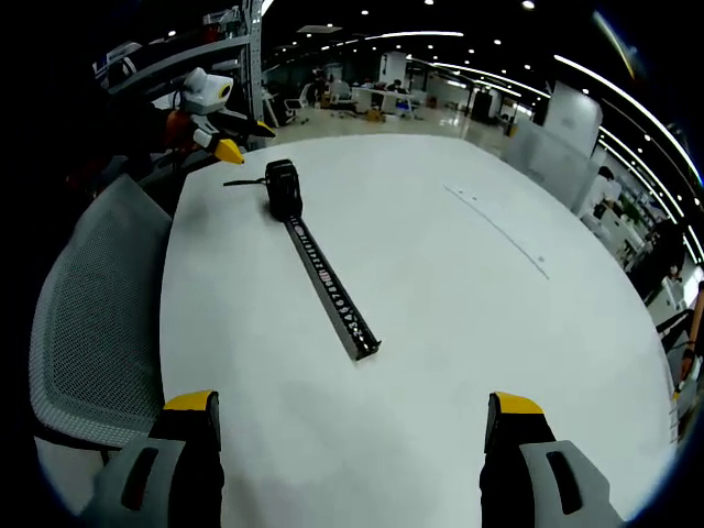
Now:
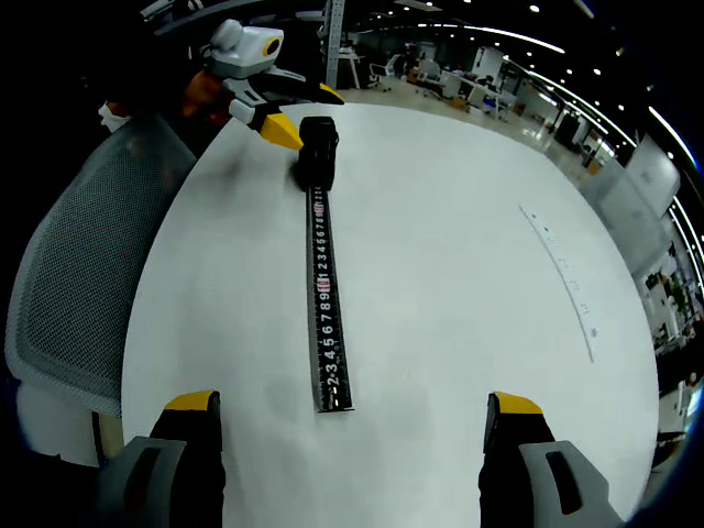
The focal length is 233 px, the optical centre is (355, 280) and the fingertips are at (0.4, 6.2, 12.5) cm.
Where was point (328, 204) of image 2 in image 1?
[305, 225]
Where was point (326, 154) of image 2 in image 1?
[293, 192]
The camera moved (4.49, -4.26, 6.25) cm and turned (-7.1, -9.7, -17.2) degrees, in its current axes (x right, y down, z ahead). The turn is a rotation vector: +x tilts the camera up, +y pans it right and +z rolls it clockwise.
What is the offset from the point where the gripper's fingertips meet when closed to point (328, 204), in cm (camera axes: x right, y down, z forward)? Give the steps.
Same point in image 1: (305, 225)
Lens distortion: small
Without the rotation = (305, 225) rotated by (7.1, 9.7, 17.2) degrees = (367, 188)
Shift in x = 367 - 328 = 39 px
Pixels from centre = 367 - 355 = 12 px
Depth = (focal length · move right - pixels from centre · move ahead) / shift = (233 · 4.49 - 12 · 6.25) / 39 = (1046.17 - 75) / 39 = 971.17 / 39 = 24.9 cm
Right of the camera ≈ -3.0 cm
Down from the camera ≈ -8.6 cm
Offset = (right, down, depth) - fingertips = (-3.0, -8.6, 24.9) - (0.4, 6.2, 12.5) = (-3.4, -14.8, 12.4) cm
Between the fingers? no
